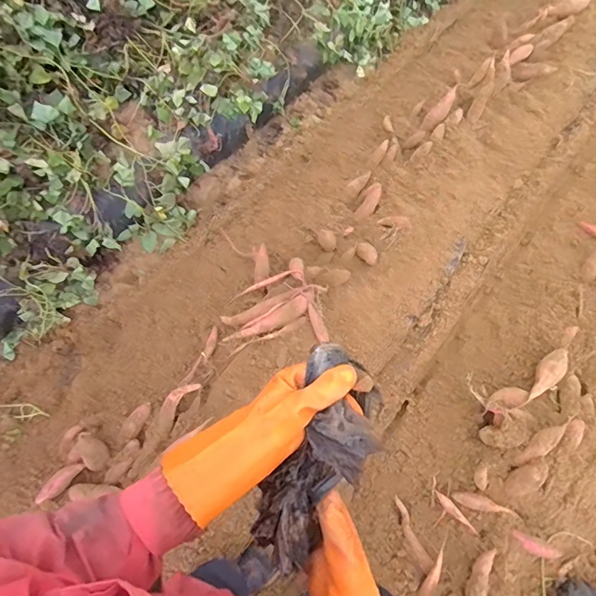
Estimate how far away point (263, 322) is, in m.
1.358
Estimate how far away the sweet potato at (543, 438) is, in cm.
126.6
